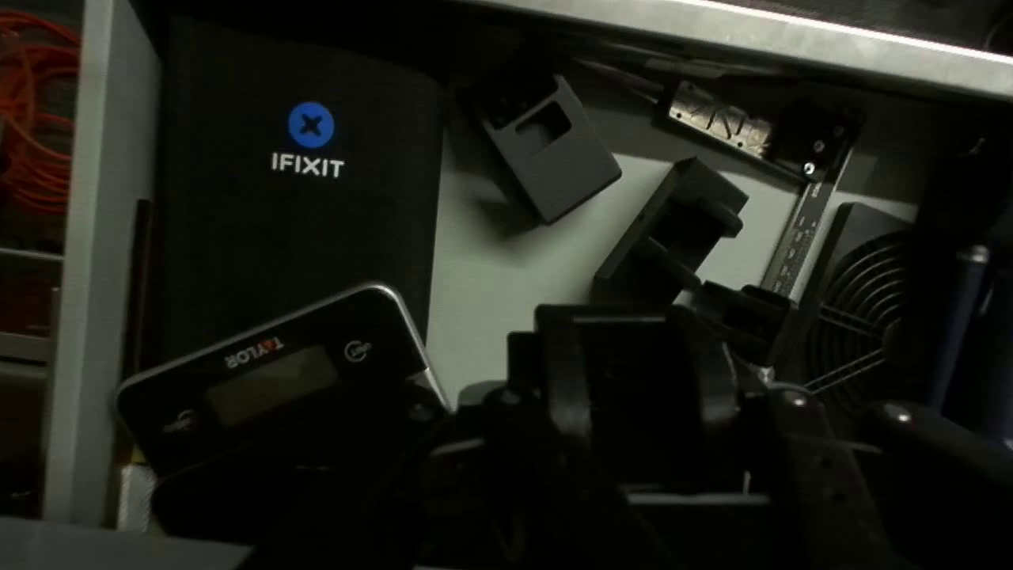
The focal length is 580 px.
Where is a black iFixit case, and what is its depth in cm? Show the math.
Location: (305, 238)
Opposite edges: (157, 187), (436, 205)
Apparent size = √((436 − 157)² + (205 − 187)²) = 280 px
Real size ≈ 13.6 cm
Distance from the camera = focal length × real size / apparent size = 580 × 13.6 / 280 = 28.2 cm
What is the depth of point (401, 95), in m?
0.285
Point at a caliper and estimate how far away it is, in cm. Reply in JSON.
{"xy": [799, 238], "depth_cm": 32.7}
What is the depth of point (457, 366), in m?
0.329
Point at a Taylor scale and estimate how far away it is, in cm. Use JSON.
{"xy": [273, 380], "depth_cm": 28.7}
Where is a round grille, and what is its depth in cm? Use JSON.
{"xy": [863, 317], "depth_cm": 32.9}
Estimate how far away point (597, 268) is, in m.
0.327
